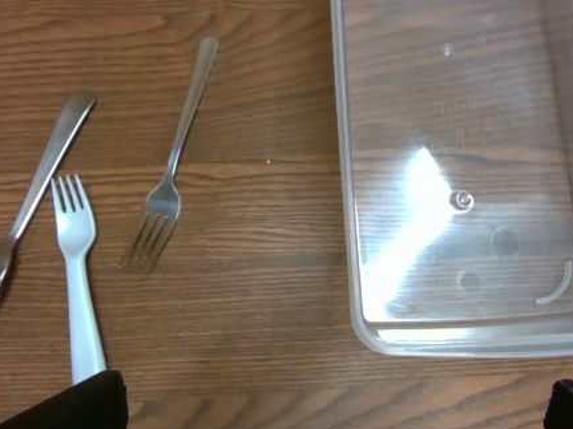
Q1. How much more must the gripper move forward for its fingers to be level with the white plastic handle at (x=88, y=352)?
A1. 14.5cm

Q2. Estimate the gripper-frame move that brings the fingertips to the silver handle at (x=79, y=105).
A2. left 18.7cm / up 2.4cm / forward 25.0cm

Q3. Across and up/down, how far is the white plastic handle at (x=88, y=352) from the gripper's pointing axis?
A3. left 16.1cm / down 11.5cm

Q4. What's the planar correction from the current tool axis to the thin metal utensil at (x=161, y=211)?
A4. left 12.3cm / down 4.2cm

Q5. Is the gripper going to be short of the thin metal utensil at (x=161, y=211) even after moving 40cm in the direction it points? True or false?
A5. false

